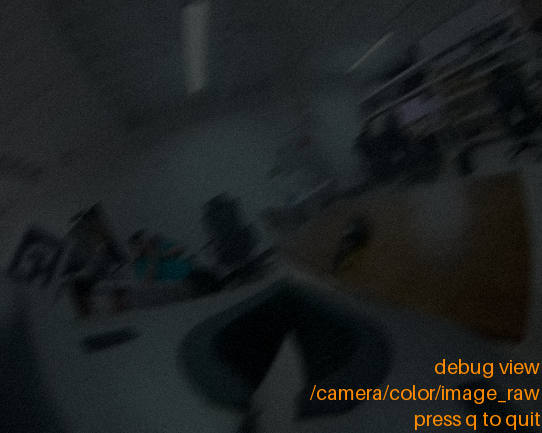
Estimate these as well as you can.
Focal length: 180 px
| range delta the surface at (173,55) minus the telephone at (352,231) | 3 ft |
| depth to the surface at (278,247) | 3 ft |
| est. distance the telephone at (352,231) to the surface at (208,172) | 8 ft |
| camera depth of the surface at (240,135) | 8 ft |
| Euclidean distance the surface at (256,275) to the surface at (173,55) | 9 ft |
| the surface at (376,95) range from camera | 9 ft |
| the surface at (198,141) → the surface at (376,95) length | 12 ft |
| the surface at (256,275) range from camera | 7 ft |
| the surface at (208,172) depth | 8 ft |
